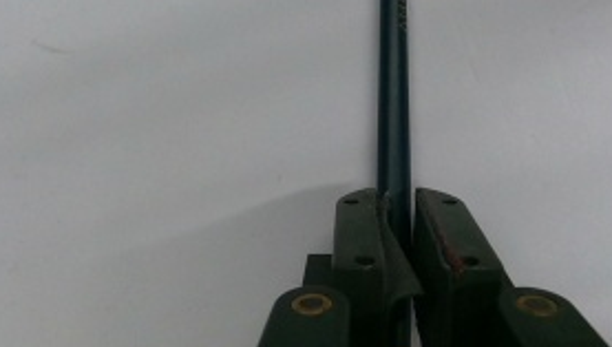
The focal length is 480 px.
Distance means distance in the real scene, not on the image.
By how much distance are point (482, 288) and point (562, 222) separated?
0.165 feet

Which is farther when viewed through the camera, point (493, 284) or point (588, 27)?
point (588, 27)

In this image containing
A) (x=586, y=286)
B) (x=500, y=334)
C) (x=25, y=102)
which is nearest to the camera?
(x=500, y=334)

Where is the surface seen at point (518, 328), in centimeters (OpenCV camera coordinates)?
(2.8, 2.0, 5.9)

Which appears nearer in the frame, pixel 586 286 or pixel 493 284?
pixel 493 284

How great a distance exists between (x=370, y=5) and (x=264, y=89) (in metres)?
0.032

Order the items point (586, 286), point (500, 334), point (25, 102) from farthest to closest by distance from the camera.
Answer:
1. point (25, 102)
2. point (586, 286)
3. point (500, 334)

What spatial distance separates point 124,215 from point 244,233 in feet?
0.094

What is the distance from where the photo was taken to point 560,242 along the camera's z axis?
10.3 cm

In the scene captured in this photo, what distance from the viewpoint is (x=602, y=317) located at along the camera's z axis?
100 mm

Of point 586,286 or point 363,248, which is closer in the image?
point 363,248

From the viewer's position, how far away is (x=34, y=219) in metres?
0.119

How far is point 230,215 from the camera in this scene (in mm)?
113

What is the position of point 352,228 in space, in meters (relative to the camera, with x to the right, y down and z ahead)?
(0.008, 0.009, 0.080)

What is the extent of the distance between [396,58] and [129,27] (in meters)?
0.065

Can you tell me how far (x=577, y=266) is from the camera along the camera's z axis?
10.2 centimetres

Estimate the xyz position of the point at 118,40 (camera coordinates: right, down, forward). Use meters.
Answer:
(-0.045, -0.032, 0.123)

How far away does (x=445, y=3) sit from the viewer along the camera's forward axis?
11.4 centimetres

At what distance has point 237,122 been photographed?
0.381ft

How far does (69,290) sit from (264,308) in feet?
0.151

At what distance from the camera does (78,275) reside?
0.116 meters

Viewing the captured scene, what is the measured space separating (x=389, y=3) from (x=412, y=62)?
1.5cm

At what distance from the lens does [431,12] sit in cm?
11.4
